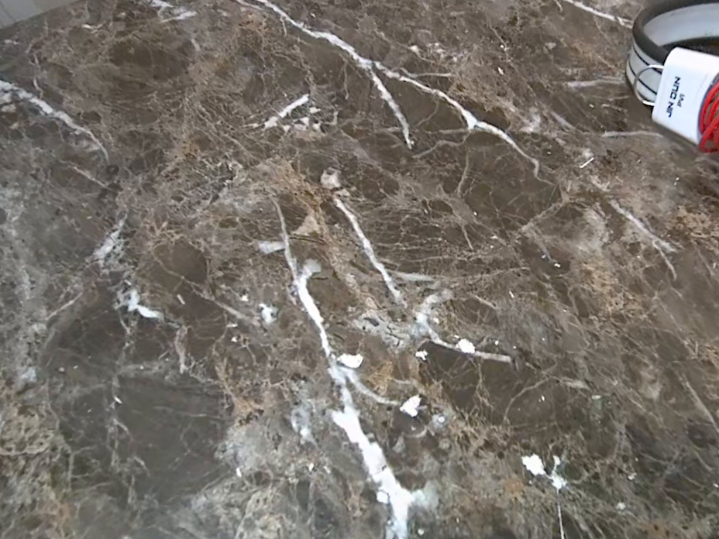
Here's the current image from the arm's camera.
As for pixel x=241, y=213 and pixel x=29, y=533, the farther away is pixel x=241, y=213.
As for pixel x=5, y=349 and pixel x=314, y=386, the farther away is pixel x=5, y=349.
As for pixel x=85, y=94 and pixel x=711, y=39, the farther away is pixel x=85, y=94.
In this image, the depth of pixel x=282, y=511 is roughly 0.240 meters.
A straight line from pixel x=29, y=533 to pixel x=5, y=349 would be 0.094 meters long.
